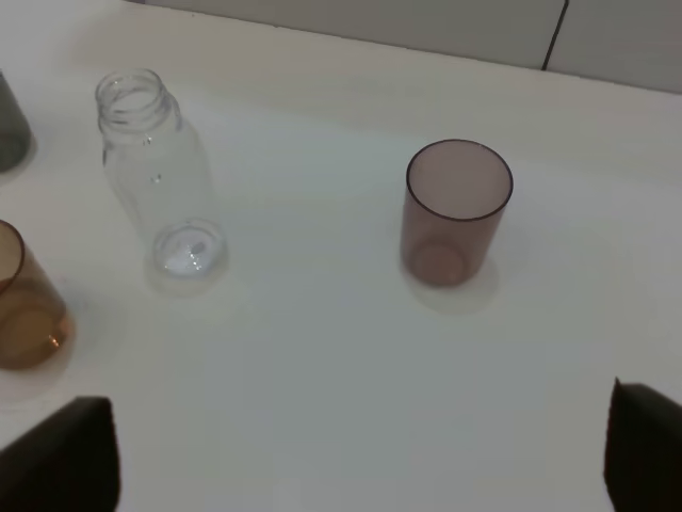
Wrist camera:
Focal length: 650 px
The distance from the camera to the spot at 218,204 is 54 cm.
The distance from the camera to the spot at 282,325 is 49 cm.
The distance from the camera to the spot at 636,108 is 62 cm.
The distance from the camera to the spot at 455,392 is 46 cm.
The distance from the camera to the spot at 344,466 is 43 cm.
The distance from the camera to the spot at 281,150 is 58 cm.
